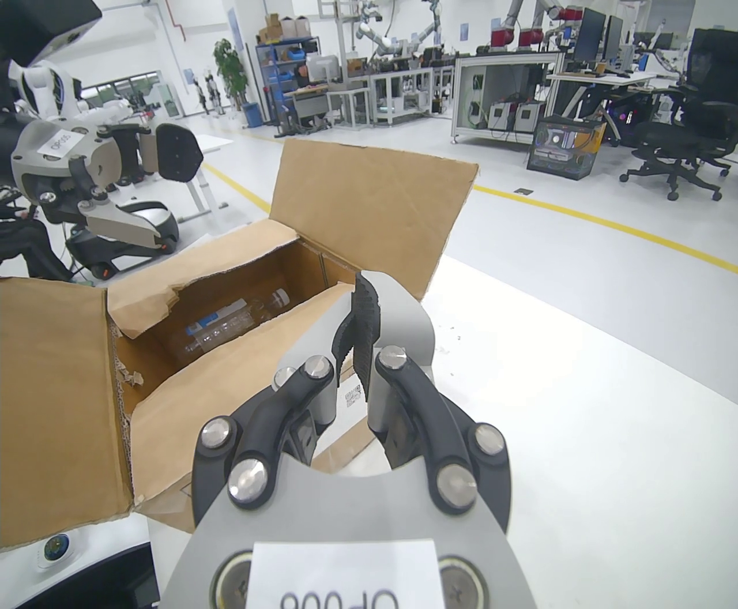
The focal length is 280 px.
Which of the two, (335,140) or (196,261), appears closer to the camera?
(196,261)

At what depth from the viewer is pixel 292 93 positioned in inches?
167.72

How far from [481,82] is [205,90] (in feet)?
17.775

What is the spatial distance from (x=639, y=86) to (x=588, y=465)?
3.735 meters

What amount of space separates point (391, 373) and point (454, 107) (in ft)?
12.761

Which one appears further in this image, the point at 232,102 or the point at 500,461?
the point at 232,102

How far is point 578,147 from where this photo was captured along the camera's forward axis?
2.089 meters

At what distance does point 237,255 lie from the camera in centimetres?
33.6

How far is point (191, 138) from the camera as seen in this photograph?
0.833 ft

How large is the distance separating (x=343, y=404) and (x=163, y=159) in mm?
285

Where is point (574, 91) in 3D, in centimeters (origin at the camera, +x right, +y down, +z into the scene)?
(190.9, -181.2, 219.4)

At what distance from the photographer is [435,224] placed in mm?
229

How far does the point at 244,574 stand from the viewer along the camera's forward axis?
4.7 cm

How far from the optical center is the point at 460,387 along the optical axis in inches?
13.55

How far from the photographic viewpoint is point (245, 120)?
5.366 meters

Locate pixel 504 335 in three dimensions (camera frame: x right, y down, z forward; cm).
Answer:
(21.4, 5.4, 39.2)

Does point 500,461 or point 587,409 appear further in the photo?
point 587,409

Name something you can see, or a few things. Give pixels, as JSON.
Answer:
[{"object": "clear plastic bottle", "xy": [229, 329]}]
